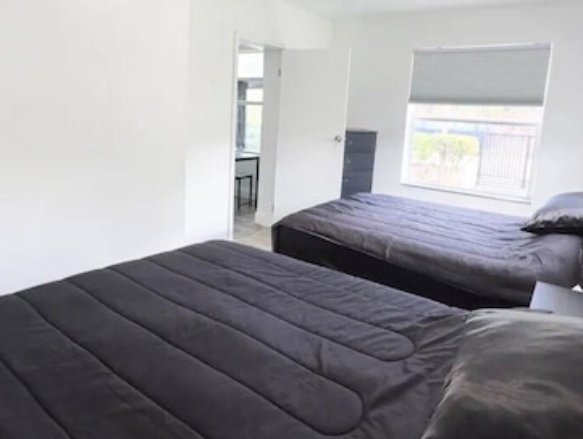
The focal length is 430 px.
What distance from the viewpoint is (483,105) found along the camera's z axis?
402 centimetres

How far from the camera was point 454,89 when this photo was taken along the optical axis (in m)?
4.17

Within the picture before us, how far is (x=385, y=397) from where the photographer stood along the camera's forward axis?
1.13 m

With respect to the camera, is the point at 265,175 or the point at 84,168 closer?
the point at 84,168

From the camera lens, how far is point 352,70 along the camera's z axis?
4625 millimetres

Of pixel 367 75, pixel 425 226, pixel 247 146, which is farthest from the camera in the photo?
pixel 247 146

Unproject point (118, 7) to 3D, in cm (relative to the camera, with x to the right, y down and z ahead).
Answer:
(-96, -119, 223)

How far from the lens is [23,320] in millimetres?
1382

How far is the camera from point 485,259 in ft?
7.23

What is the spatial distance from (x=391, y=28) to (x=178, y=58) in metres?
2.63

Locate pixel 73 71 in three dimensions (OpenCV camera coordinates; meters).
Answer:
(-1.13, -0.77, 2.11)

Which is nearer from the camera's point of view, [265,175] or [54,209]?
[54,209]

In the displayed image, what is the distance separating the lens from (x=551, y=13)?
3.52 metres

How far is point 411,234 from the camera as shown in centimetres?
256

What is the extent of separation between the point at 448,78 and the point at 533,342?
3.78 metres

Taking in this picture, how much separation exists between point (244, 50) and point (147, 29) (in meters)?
3.01

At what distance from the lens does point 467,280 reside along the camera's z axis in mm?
2161

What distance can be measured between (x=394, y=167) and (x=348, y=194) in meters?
0.58

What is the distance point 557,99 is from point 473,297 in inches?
99.0

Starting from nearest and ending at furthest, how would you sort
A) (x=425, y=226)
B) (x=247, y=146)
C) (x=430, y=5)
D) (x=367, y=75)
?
(x=425, y=226), (x=430, y=5), (x=367, y=75), (x=247, y=146)

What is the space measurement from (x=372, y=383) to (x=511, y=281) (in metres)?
1.20

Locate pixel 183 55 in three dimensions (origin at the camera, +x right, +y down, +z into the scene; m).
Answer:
(-0.70, -1.07, 2.65)

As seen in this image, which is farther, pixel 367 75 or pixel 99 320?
pixel 367 75
